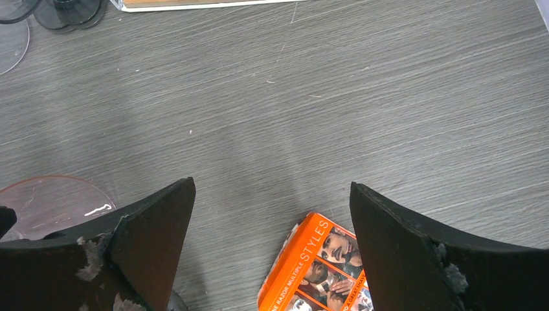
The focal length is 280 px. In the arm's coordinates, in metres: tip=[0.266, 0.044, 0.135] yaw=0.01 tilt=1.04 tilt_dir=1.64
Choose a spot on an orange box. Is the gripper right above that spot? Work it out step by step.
Orange box: at (317, 265)
Where the gripper would land: (285, 193)
Offset right in the image ≈ 0.028 m
Offset up in the image ≈ -0.062 m
Image right, in the arm's axes = (cos(yaw), sin(yaw)) = (cos(0.01), sin(0.01)) = (1.000, 0.010)
Image up, in the arm's axes = (-sin(yaw), cos(yaw)) = (-0.010, 1.000)
Move = offset right × image right + offset up × image up = 0.028 × (1.000, 0.010) + (-0.062) × (-0.010, 1.000) = (0.029, -0.062) m
Target = tip + move = (0.266, 0.044) + (0.029, -0.062) = (0.295, -0.018) m
Length of the move = √(0.029² + (-0.062)²) = 0.068 m
Lined up (within 0.02 m)? 0.068 ≥ 0.02, so no
